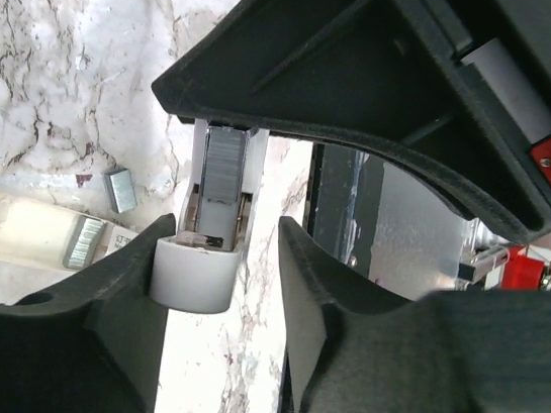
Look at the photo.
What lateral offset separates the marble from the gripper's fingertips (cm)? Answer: 8.9 cm left
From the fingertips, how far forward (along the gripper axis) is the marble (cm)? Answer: Around 9.9 cm
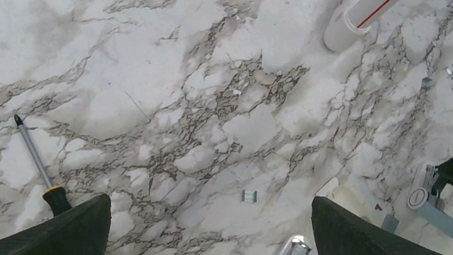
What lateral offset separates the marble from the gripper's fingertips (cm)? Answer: 4.4 cm left
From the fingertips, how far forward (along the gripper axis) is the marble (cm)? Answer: Around 19.6 cm
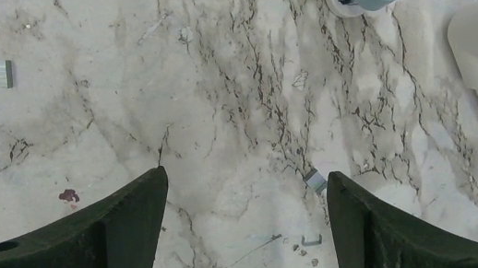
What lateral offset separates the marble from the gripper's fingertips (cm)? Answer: 4.0 cm left
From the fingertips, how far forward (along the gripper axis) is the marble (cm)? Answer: Around 7.8 cm
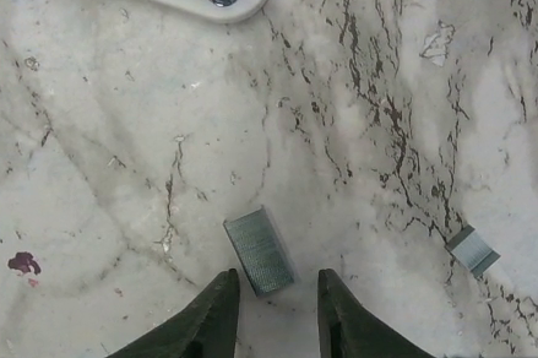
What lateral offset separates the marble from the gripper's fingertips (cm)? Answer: 4.6 cm right
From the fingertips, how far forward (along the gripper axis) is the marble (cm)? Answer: Around 4.0 cm
